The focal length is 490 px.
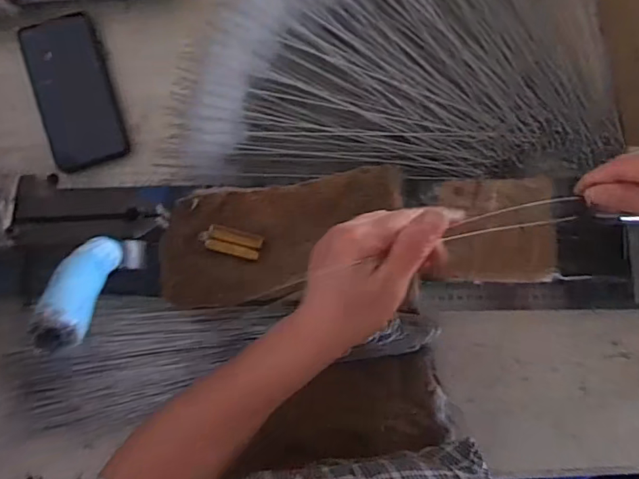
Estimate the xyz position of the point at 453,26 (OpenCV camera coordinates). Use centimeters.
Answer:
(13.8, -21.9, 50.3)

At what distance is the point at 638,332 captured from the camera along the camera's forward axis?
1.660 ft

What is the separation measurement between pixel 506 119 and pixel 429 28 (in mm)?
123

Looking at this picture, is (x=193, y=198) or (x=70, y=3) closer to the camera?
(x=193, y=198)

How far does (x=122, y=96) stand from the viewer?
20.29 inches

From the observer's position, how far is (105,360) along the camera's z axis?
47.6 centimetres

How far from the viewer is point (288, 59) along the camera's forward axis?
46.7cm

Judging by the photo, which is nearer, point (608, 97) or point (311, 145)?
point (311, 145)

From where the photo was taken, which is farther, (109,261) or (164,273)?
(164,273)

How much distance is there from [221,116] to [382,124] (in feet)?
0.512

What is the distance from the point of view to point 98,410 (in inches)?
18.56

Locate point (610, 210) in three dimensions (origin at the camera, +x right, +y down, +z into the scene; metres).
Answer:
(0.219, -0.022, 0.368)

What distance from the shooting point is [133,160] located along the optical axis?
20.04 inches

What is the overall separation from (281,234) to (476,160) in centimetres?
21.8

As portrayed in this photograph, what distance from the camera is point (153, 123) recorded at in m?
0.512

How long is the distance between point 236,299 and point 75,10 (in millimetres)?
356

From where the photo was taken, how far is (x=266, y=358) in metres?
0.318

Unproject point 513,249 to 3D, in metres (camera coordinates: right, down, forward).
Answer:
(0.186, 0.010, 0.469)

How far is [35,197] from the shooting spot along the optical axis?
355mm

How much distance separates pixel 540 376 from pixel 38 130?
1.899ft

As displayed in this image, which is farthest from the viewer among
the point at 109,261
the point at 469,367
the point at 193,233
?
the point at 469,367

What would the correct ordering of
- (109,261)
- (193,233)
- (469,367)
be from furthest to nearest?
(469,367)
(193,233)
(109,261)

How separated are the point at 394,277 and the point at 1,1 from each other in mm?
482
